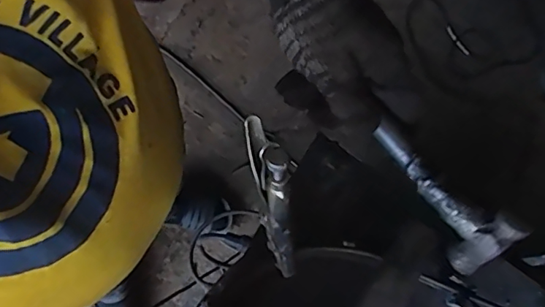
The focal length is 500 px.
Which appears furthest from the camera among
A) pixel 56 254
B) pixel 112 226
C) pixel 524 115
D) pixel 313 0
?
pixel 524 115

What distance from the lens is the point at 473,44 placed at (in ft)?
5.103

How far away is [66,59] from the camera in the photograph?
258 mm

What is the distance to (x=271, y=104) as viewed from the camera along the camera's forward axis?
138.0cm

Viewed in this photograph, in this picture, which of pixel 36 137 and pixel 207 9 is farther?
pixel 207 9

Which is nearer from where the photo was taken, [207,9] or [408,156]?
[408,156]

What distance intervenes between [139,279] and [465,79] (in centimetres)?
107.9

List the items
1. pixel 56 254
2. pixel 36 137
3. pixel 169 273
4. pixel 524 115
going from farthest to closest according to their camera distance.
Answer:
pixel 524 115 > pixel 169 273 > pixel 56 254 > pixel 36 137

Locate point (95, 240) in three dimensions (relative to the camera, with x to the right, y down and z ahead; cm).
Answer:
(-10.4, 5.1, 29.4)

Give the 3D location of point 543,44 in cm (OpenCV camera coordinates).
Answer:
(77.2, -31.1, 142.4)

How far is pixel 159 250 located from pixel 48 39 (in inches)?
41.29

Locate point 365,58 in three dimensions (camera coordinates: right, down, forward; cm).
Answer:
(6.4, -6.6, 34.5)

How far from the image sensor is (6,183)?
0.238 meters

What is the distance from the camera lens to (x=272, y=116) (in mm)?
1366

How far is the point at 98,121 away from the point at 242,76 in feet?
3.787

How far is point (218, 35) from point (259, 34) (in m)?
0.121

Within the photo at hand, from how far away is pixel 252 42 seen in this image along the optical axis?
4.772 feet

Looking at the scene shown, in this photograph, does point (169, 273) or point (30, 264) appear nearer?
point (30, 264)

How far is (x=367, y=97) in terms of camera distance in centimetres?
34.9

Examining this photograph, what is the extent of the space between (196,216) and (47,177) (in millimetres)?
990

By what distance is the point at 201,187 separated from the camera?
1.282 meters

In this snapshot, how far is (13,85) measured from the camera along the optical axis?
234mm

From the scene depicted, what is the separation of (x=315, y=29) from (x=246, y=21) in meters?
1.172
